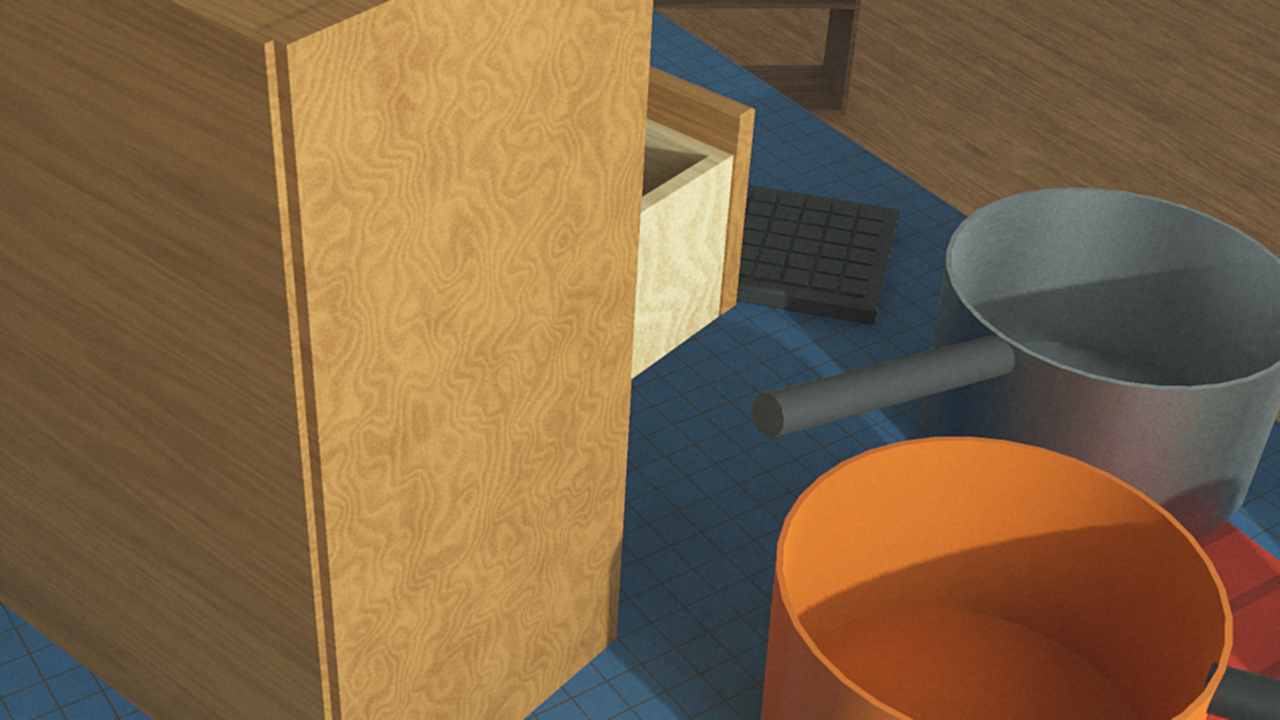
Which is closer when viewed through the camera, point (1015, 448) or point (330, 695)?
point (330, 695)

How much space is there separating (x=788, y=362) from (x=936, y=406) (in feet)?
0.390

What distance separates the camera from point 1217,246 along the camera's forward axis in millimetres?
1022

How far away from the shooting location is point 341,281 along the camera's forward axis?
590 mm

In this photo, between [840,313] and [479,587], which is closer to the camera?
[479,587]

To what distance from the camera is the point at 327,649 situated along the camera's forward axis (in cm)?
68.5

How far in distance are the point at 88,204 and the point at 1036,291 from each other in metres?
0.631

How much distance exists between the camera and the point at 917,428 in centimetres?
103.2

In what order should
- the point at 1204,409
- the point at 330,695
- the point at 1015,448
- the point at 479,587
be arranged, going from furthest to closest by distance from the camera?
1. the point at 1204,409
2. the point at 1015,448
3. the point at 479,587
4. the point at 330,695

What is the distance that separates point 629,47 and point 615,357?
0.151 meters

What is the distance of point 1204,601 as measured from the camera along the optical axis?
77.8cm

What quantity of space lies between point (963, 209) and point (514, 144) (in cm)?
206.9

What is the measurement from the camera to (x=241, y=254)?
0.587m

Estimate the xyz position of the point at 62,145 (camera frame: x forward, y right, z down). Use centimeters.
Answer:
(63.1, -21.2, -7.9)

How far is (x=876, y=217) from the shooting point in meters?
1.191

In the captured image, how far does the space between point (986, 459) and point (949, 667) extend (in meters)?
0.110

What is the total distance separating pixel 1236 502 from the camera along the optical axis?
0.970m

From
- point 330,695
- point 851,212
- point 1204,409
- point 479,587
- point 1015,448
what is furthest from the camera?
point 851,212

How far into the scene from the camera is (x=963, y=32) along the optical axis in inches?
123.07

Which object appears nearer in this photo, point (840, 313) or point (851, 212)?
point (840, 313)

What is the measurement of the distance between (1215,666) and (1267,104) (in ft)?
8.032

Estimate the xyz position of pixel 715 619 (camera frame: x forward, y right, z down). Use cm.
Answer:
(89.6, 3.9, 13.5)

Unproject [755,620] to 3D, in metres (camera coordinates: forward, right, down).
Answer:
(0.897, 0.060, 0.136)
